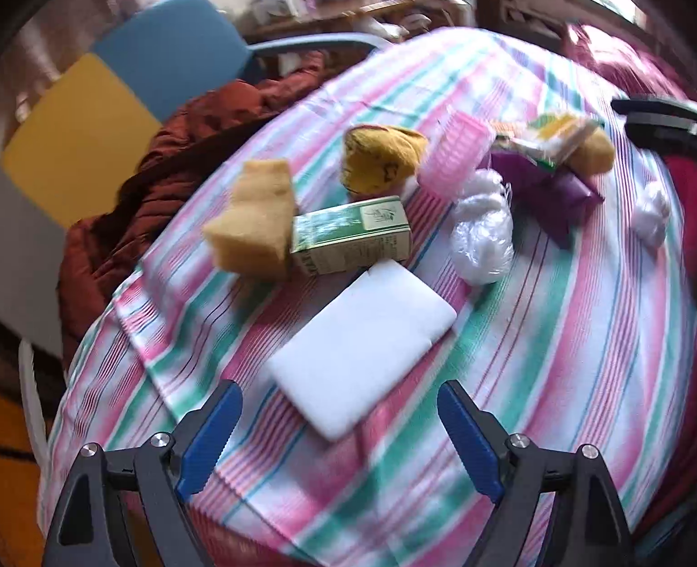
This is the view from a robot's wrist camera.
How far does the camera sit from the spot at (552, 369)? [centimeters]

12.9

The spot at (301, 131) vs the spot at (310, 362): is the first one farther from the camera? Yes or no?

Yes.

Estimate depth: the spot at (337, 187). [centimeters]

22.0

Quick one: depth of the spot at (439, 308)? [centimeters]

14.4

